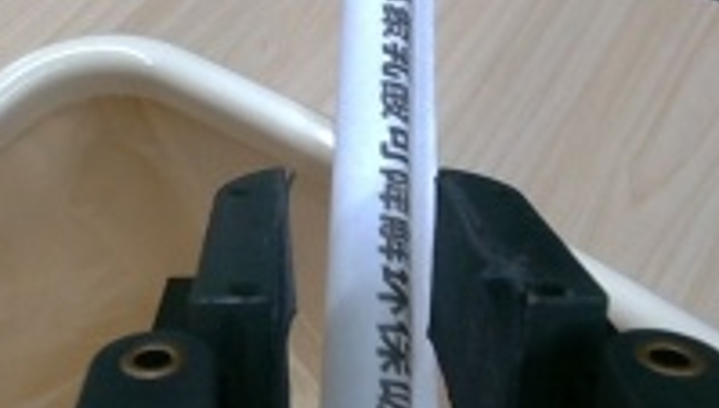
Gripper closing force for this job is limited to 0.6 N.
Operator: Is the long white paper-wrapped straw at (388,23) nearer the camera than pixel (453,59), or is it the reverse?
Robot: The long white paper-wrapped straw at (388,23)
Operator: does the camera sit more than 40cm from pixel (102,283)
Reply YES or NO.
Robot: NO
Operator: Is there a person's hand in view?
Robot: No, none is visible
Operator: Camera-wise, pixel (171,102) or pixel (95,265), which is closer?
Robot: Pixel (171,102)
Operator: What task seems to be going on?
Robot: Picking up a wrapped straw
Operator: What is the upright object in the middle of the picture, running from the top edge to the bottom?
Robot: It is a straw in a white wrapper with dark writing on it.
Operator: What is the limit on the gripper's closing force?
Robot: 0.6 N
